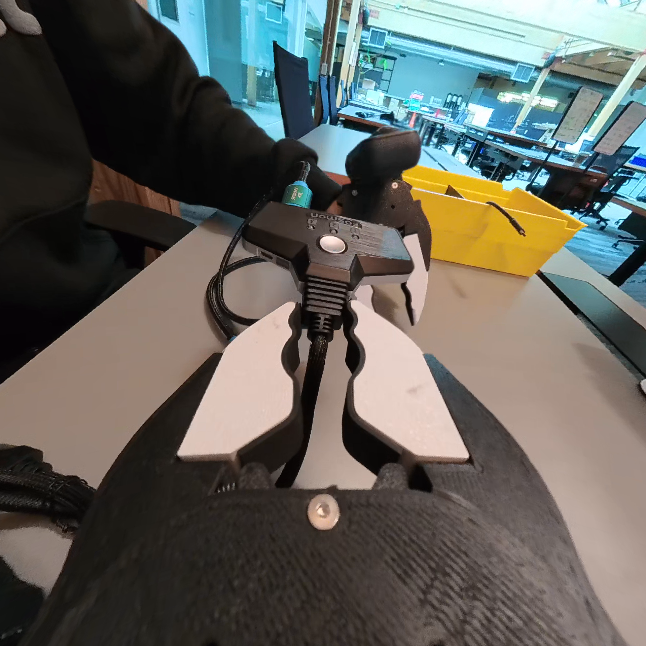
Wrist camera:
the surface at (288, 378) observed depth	8.4 centimetres
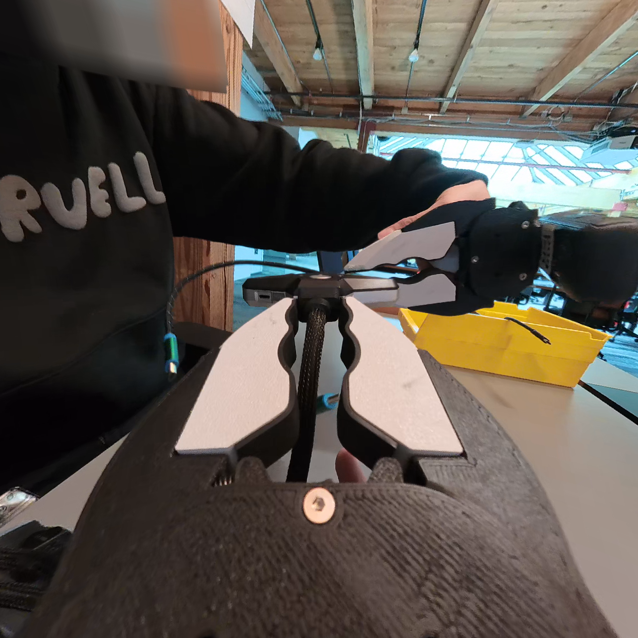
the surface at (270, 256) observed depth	409.1 centimetres
